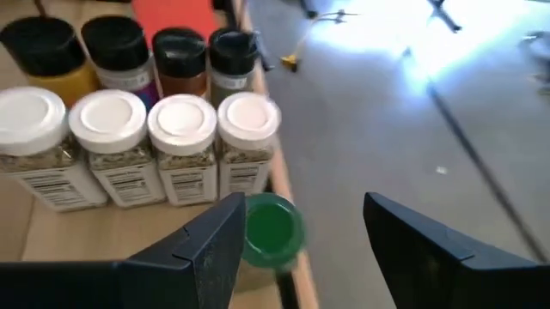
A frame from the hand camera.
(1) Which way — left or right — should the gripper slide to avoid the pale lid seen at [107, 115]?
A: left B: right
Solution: B
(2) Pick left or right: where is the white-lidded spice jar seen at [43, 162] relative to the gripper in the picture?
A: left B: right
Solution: A
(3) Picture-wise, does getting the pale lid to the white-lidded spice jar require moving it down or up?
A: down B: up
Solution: A
